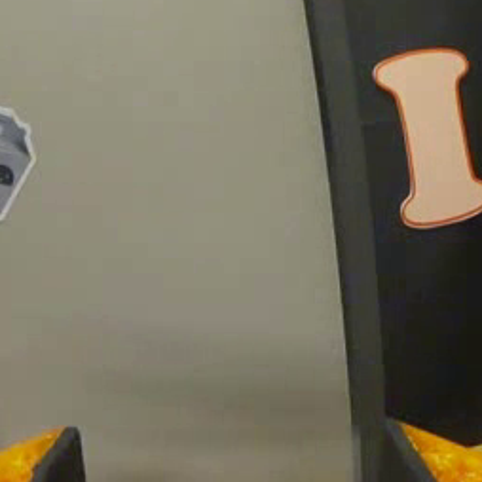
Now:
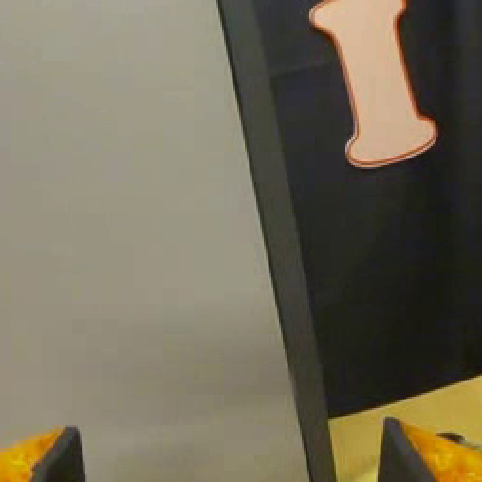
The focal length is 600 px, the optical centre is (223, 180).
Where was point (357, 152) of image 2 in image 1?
[412, 213]
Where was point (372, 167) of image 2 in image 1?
[425, 228]
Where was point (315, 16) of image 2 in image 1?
[379, 74]
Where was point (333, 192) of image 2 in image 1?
[385, 251]
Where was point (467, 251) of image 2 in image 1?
out of view
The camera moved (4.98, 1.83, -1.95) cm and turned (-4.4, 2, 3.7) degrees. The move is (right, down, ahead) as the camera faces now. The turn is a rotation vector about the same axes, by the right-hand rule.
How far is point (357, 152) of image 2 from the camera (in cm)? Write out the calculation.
In image 1: (412, 213)
Lens distortion: too large to triangulate
Depth ≈ 91.2 cm
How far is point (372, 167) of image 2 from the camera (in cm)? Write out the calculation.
In image 1: (425, 228)
Lens distortion: too large to triangulate
Depth ≈ 92.2 cm
